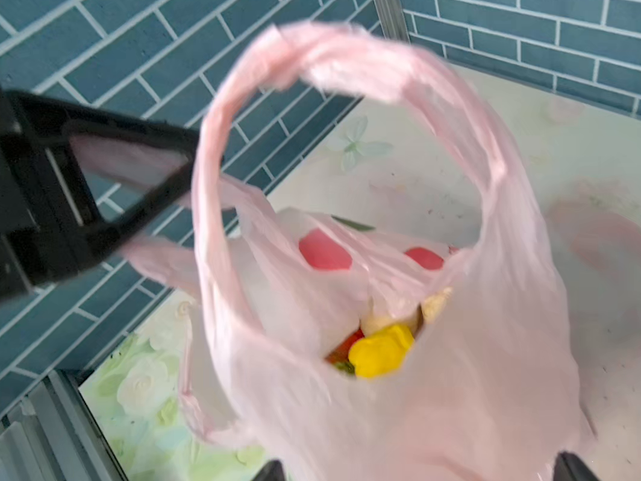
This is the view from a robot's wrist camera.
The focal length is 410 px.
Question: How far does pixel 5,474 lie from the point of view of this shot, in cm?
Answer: 59.0 cm

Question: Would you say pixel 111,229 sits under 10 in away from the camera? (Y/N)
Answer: Y

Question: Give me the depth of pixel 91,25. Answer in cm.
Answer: 51.2 cm

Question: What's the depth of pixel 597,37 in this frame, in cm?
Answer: 46.9 cm

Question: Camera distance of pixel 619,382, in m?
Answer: 0.336 m

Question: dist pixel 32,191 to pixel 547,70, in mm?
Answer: 636 mm

